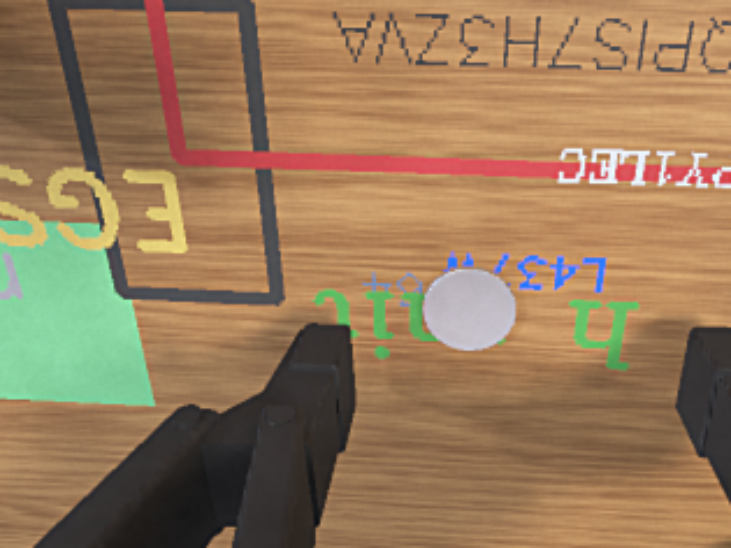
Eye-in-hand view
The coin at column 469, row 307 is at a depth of 14 centimeters.
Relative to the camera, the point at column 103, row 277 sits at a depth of 15 centimeters.
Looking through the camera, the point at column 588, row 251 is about 13 centimeters away.
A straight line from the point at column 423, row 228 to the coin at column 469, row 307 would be 2 centimeters long.
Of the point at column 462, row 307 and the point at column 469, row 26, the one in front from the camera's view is the point at column 469, row 26.
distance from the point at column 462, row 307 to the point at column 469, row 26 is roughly 6 centimeters
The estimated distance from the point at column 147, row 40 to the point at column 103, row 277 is 5 centimeters.
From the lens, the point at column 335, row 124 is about 13 centimeters away.
